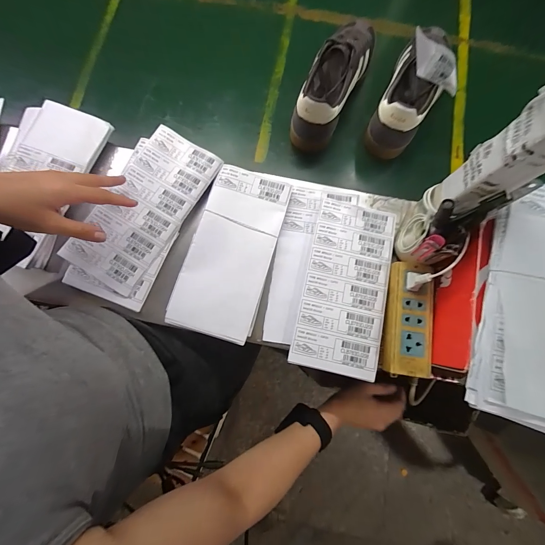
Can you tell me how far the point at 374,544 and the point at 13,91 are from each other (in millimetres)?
1551

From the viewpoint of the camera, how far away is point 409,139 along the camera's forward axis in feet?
1.481

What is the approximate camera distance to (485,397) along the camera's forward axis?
28.0 cm

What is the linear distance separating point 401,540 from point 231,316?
113.5 cm

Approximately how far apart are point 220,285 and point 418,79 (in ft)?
1.442

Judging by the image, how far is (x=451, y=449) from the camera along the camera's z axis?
3.230 feet

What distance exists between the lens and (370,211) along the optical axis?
0.427 metres

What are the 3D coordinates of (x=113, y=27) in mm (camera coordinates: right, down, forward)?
(-318, -490, 553)

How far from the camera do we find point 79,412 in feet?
0.579

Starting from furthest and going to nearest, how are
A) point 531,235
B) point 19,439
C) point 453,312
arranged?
1. point 453,312
2. point 531,235
3. point 19,439

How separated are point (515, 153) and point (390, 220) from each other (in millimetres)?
186

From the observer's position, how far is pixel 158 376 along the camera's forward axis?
35.1 centimetres

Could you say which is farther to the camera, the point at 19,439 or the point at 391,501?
the point at 391,501

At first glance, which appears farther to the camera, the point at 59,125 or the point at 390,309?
the point at 59,125

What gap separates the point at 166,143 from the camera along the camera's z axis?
43.2 centimetres

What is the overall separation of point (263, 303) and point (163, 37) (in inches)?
23.44

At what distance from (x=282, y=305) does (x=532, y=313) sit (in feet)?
0.931

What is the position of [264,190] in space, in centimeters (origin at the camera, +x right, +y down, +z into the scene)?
(-1.3, -12.7, 42.8)

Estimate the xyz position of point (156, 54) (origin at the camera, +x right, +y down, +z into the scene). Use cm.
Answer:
(-24.1, -45.6, 57.8)

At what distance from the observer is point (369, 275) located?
403 mm

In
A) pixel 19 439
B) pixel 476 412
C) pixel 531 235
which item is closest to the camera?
pixel 19 439

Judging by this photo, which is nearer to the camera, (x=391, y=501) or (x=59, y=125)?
(x=59, y=125)

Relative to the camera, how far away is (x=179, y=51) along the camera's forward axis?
0.584 meters
